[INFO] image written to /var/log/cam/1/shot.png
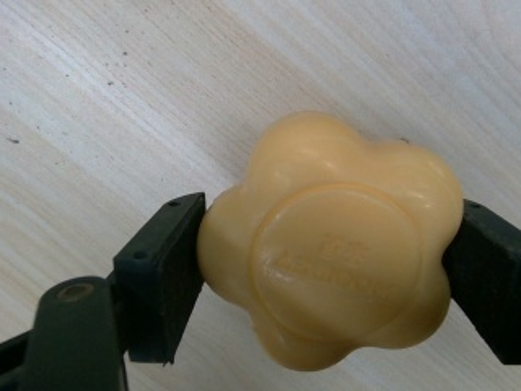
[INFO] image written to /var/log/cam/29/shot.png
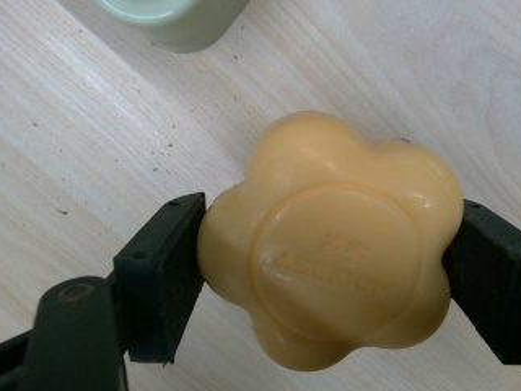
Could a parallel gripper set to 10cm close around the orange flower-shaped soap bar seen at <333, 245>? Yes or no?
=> yes
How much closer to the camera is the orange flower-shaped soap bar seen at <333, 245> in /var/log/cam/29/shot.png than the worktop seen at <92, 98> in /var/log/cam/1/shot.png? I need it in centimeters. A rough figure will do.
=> 6cm
